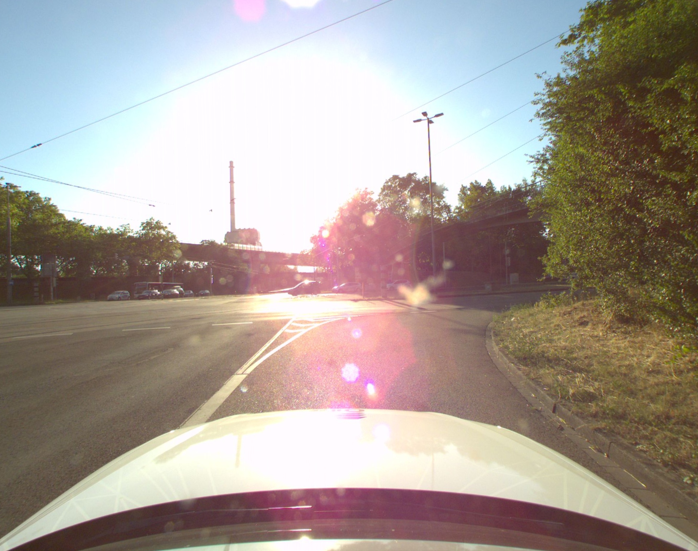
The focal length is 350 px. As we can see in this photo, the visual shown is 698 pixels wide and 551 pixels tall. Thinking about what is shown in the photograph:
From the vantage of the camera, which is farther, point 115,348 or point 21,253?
point 21,253

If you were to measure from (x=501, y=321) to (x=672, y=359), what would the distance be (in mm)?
6381

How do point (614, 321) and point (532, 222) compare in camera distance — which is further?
point (532, 222)

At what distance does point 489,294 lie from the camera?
28430 millimetres

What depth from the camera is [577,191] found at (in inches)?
308

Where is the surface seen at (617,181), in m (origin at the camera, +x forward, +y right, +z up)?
(5.43, 3.96, 1.38)

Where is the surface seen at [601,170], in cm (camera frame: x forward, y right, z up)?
(577, 397, 164)

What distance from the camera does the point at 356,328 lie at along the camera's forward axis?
11128 mm

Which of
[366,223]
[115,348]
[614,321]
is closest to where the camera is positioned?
[614,321]

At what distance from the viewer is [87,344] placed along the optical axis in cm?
910

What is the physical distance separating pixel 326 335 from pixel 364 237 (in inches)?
2386

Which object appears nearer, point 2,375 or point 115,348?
point 2,375

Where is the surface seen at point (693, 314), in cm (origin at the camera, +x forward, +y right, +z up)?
(483, 449, -51)

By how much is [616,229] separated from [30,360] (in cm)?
1182

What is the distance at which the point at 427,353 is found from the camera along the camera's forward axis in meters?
7.30

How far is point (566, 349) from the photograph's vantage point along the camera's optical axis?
643 cm

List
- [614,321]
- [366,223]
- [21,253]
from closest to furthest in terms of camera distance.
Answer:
[614,321]
[21,253]
[366,223]

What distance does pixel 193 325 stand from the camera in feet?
41.7

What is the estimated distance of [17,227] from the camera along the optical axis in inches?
1855

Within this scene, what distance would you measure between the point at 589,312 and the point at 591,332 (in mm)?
2356

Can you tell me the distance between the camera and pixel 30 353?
7904mm

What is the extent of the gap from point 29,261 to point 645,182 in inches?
2595

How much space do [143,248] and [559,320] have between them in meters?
84.2
